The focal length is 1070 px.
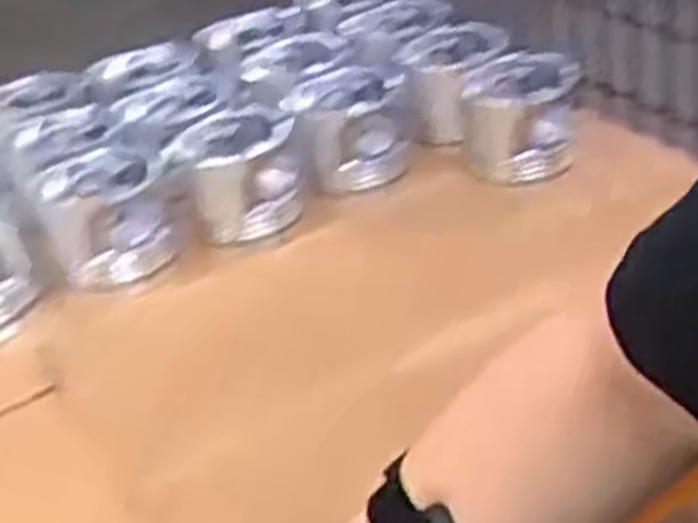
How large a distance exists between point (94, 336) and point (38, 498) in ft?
0.393

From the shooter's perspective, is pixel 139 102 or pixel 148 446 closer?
pixel 148 446

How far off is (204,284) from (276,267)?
5.6 cm

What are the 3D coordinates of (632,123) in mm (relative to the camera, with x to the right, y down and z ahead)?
(247, -120, 908)

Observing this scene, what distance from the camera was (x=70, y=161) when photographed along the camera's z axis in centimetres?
87.3

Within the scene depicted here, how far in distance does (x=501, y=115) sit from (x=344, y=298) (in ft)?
0.646

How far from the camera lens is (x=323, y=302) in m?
0.815

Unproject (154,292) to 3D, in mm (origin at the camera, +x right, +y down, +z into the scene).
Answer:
(-148, 24, 839)

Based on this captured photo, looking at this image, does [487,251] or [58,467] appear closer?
[58,467]

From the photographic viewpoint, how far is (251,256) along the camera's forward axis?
85.8 centimetres

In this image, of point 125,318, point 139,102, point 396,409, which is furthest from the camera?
point 139,102

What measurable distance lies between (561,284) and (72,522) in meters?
0.389

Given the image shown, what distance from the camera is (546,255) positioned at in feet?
2.752

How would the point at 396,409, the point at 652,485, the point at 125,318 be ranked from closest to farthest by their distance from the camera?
the point at 652,485
the point at 396,409
the point at 125,318

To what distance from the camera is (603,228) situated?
33.40 inches

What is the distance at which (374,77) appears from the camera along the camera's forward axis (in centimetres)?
94.4

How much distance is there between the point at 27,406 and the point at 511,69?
463mm

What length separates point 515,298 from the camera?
2.607ft

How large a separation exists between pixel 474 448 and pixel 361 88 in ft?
1.876

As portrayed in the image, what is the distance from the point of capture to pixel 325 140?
0.877m

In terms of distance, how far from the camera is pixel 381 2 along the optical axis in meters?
1.085

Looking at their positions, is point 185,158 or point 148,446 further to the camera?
point 185,158

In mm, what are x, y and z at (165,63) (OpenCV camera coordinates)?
(-175, -191, 1043)
